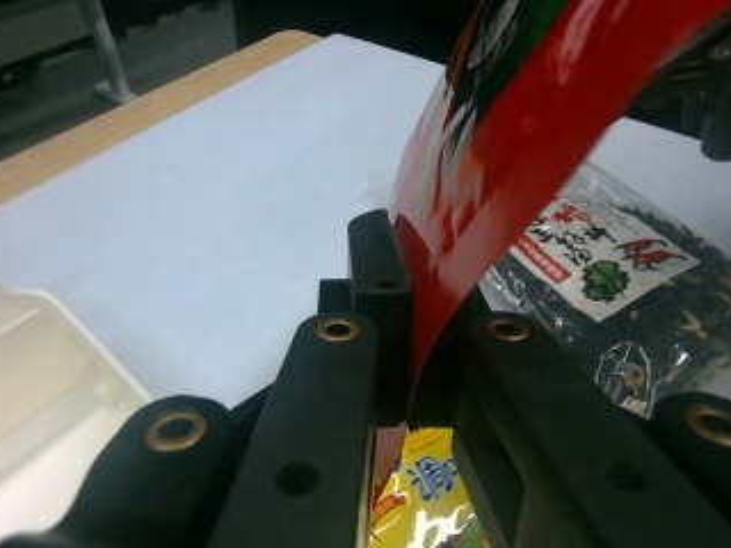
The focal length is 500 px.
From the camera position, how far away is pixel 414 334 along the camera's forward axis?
8.5cm

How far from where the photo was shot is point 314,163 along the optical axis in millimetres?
431

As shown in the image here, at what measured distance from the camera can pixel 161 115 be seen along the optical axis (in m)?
0.517

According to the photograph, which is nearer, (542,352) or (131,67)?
(542,352)

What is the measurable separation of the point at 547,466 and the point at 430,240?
0.139 feet

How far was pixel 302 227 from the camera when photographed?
372mm

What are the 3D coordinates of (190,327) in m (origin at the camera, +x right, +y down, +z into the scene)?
(-0.108, 0.033, 0.305)

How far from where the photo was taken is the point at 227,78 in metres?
0.577

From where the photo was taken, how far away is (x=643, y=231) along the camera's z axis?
33.8 centimetres

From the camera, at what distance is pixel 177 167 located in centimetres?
42.1

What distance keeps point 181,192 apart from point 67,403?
0.626 ft

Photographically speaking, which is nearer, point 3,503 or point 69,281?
point 3,503

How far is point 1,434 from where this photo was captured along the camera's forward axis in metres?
0.248

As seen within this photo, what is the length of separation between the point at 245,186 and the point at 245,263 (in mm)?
90

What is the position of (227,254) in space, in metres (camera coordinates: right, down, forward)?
(-0.098, -0.014, 0.350)

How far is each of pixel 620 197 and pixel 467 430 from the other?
13.61 inches

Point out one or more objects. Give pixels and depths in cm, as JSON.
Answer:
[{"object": "red snack packet", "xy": [526, 126], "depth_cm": 6.2}, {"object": "dark seaweed packet", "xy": [640, 275], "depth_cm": 30.6}]

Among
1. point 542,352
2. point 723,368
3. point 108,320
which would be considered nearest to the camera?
point 542,352
